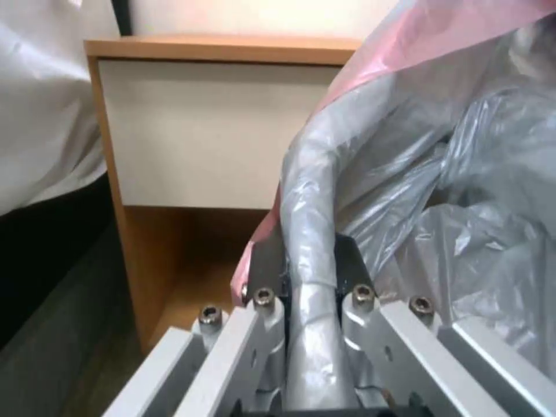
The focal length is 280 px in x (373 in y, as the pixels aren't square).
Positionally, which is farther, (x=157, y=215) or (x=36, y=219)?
(x=157, y=215)

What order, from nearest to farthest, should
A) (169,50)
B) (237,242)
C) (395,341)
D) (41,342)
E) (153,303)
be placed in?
(395,341) < (169,50) < (41,342) < (153,303) < (237,242)

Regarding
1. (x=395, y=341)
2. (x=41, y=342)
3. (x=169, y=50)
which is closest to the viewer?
(x=395, y=341)

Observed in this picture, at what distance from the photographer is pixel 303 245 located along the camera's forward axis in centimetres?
11.0

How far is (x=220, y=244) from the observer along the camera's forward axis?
0.737m

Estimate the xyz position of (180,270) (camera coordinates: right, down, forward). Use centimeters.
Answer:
(-22.1, 10.1, 65.2)

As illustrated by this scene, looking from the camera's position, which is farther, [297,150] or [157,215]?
[157,215]

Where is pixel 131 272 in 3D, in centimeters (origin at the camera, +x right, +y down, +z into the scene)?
(-23.3, 7.3, 45.4)

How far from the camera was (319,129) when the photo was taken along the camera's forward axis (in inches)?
5.10

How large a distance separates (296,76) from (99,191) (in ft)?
1.267

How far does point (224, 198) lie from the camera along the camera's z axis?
16.16 inches

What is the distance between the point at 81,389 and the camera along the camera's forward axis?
508 millimetres

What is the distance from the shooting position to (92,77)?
1.146 feet

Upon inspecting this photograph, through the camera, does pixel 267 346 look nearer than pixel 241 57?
Yes

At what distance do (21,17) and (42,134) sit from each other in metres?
0.106

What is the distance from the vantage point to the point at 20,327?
1.197 feet

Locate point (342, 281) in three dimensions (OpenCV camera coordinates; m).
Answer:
(0.025, 0.020, 0.107)

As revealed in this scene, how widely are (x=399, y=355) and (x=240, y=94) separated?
0.326m

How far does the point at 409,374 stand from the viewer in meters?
0.073

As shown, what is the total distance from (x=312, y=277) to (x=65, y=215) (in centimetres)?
46.8

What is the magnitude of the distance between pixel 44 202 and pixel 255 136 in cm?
29.4

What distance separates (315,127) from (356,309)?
65mm

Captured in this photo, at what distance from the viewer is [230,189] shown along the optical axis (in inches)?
15.95
